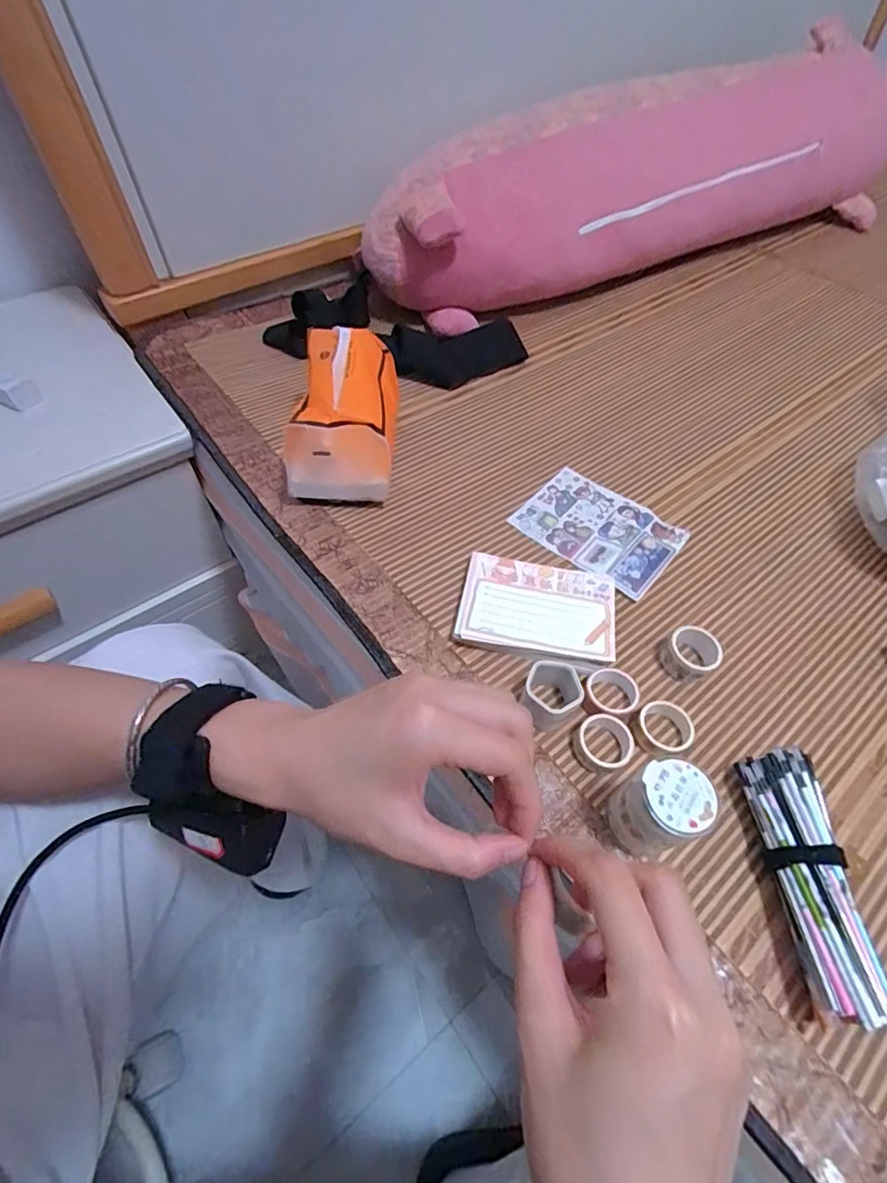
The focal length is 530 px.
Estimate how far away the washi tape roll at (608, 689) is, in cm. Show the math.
Edge pixels: (585, 692), (639, 692)
Real span ~ 3.9 cm
Span in the image = 639 - 585 = 54 px
Depth = focal length * real span / span in the image = 530 * 3.9 / 54 = 38.3 cm
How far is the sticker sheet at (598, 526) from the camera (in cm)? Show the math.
Edge pixels: (536, 491), (666, 569)
Real span ~ 13.9 cm
Span in the image = sqrt((666 - 536)**2 + (569 - 491)**2) = 152 px
Depth = focal length * real span / span in the image = 530 * 13.9 / 152 = 48.5 cm
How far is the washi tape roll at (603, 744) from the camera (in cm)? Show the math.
Edge pixels: (571, 744), (635, 744)
Real span ~ 4.3 cm
Span in the image = 635 - 571 = 64 px
Depth = focal length * real span / span in the image = 530 * 4.3 / 64 = 35.6 cm
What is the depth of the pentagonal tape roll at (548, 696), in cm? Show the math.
Edge pixels: (547, 660), (547, 732)
Real span ~ 5.0 cm
Span in the image = 732 - 660 = 72 px
Depth = focal length * real span / span in the image = 530 * 5.0 / 72 = 36.8 cm
